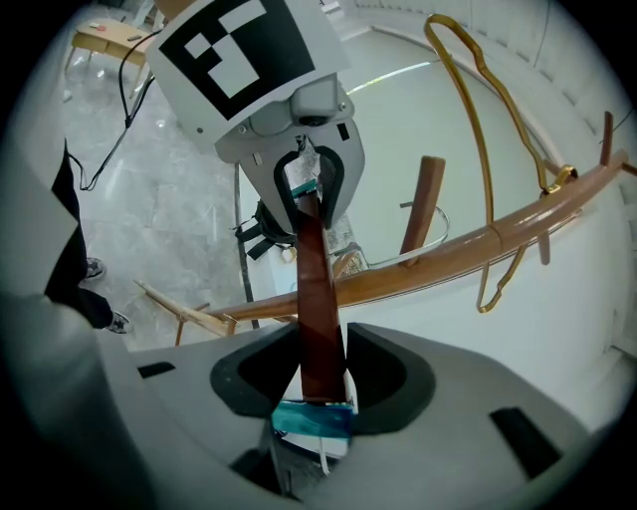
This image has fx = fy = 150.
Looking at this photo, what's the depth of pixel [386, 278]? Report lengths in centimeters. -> It's roughly 13.4 cm from the lens.
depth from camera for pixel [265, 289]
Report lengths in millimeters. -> 1002 mm, roughly.
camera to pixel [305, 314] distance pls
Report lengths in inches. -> Close to 4.5 in.
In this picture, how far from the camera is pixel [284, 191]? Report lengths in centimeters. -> Looks like 13.0 cm.
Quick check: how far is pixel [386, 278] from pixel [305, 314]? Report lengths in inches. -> It's about 3.2 in.
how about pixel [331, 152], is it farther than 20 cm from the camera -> No
